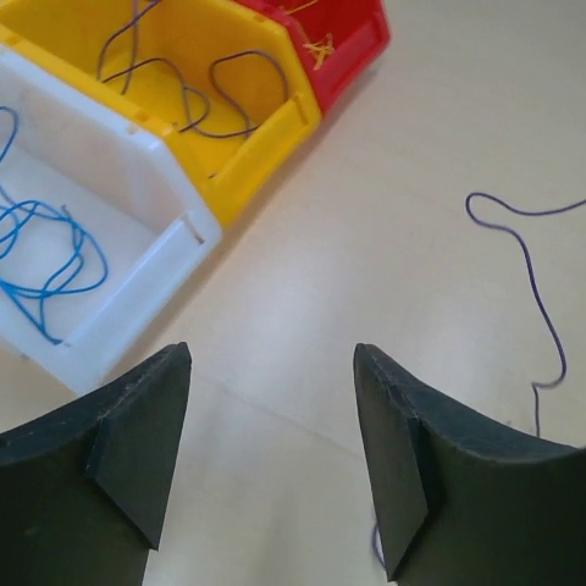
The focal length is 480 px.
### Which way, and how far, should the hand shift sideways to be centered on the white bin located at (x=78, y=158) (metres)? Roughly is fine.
Left: 0.12 metres

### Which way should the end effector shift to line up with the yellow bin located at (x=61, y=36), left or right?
Left

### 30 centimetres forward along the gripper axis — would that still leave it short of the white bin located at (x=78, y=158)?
No

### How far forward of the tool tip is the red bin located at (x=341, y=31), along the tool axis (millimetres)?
341 millimetres

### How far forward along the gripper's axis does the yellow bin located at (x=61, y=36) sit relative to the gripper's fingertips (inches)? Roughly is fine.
10 inches

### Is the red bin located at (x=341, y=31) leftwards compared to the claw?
No

